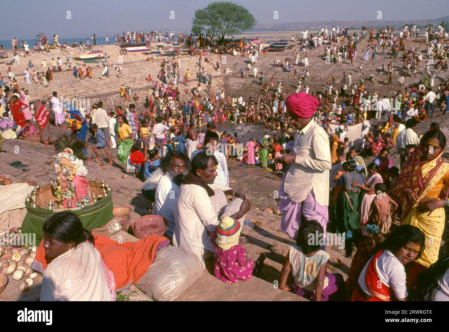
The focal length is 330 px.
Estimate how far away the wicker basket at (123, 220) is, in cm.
490.2
